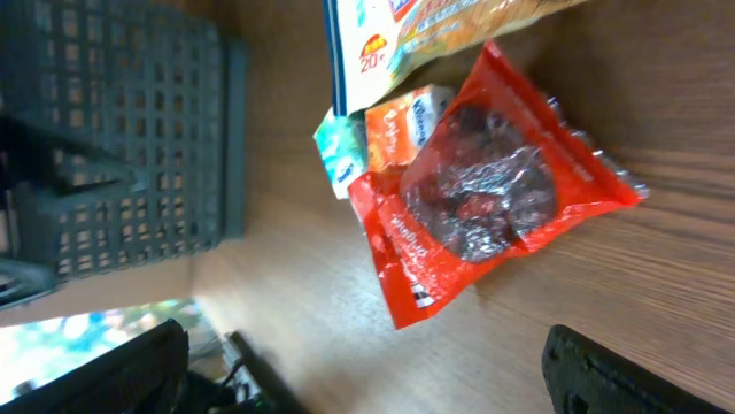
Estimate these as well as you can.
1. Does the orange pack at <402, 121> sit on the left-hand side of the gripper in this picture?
no
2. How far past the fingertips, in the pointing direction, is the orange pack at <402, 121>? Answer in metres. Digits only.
0.194
